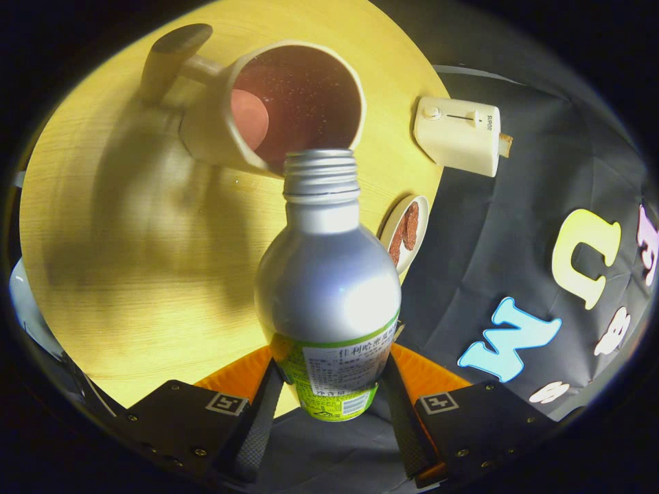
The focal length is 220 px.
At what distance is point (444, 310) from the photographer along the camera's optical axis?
25.60 inches

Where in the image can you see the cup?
(211, 130)

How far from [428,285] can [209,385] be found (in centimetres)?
72.6

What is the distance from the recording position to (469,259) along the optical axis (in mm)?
603

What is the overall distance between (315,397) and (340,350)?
2.22 inches

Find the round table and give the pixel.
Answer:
[121,234]

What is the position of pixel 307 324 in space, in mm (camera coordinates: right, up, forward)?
(-8, -31, 74)

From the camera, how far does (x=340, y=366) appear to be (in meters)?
0.083

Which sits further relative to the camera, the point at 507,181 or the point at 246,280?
the point at 507,181

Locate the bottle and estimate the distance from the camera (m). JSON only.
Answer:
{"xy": [327, 288], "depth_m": 0.074}

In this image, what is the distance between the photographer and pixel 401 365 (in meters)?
0.101

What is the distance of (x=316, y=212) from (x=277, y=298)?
0.038 meters

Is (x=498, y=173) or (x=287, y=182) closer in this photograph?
(x=287, y=182)

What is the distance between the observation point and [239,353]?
0.906 feet

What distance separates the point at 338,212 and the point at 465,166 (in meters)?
0.522

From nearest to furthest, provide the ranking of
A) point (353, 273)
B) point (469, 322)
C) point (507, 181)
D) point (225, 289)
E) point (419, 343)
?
point (353, 273)
point (225, 289)
point (507, 181)
point (469, 322)
point (419, 343)

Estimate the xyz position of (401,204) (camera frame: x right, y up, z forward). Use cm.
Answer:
(14.6, 10.1, 43.6)

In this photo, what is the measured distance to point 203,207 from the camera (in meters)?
0.190

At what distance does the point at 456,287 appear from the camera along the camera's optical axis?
0.629 meters

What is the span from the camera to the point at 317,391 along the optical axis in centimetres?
9.4
